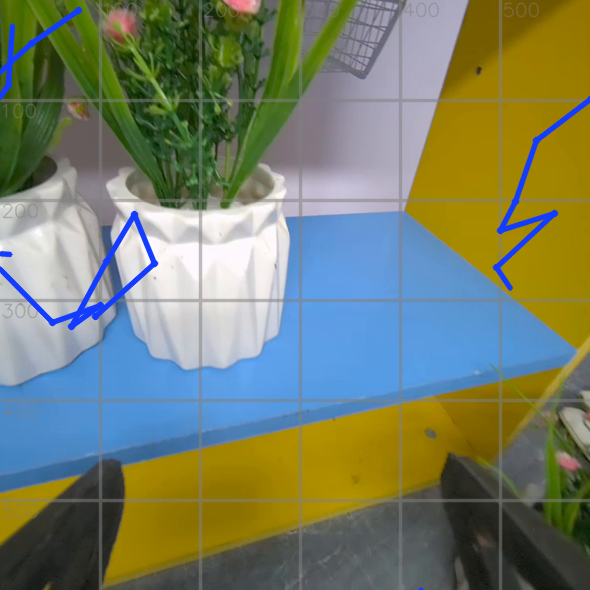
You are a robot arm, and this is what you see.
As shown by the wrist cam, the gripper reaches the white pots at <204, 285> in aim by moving up.
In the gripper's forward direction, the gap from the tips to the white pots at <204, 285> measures 3 inches.
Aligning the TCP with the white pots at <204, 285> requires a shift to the left.
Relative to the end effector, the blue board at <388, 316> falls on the right.
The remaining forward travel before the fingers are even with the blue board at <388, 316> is 5 inches.
